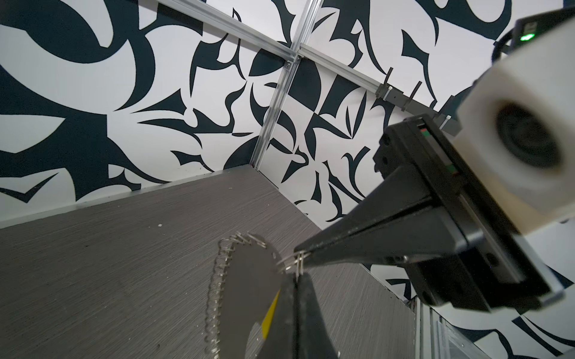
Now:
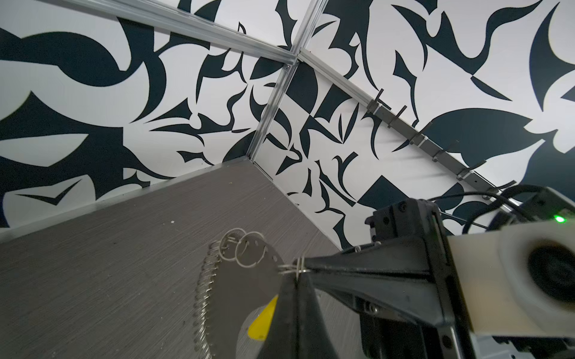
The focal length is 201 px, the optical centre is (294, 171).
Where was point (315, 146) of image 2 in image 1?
[322, 146]
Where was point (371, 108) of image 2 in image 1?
[381, 93]
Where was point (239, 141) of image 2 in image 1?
[241, 147]
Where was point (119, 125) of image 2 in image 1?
[102, 111]
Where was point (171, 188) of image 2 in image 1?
[164, 191]
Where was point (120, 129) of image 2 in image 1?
[104, 117]
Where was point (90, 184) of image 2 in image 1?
[69, 181]
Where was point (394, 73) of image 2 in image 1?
[403, 53]
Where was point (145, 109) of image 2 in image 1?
[132, 97]
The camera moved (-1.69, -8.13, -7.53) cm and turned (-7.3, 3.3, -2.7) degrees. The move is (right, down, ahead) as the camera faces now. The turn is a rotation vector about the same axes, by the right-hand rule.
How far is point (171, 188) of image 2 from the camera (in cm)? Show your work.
Match in image 1: (164, 191)
Lens distortion: small
With the camera's turn undone = (164, 191) rotated by (7.3, -3.3, 2.7) degrees = (147, 159)
Parallax in y = 159 - 188 = -29 px
Pixels from centre = 159 - 171 = -12 px
Depth = (focal length * move down - pixels from centre * move ahead) / parallax = (201 * (-8.13) - (-12) * (-7.53)) / (-29) = (-1634.13 - 90.36) / (-29) = -1724.49 / (-29) = 59.5 cm
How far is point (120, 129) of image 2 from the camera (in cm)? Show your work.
Match in image 1: (104, 117)
Lens distortion: small
With the camera's turn undone = (104, 117) rotated by (7.3, -3.3, 2.7) degrees = (74, 74)
Parallax in y = 74 - 129 = -55 px
Pixels from centre = 74 - 171 = -97 px
Depth = (focal length * move down - pixels from centre * move ahead) / parallax = (201 * (-8.13) - (-97) * (-7.53)) / (-55) = (-1634.13 - 730.41) / (-55) = -2364.54 / (-55) = 43.0 cm
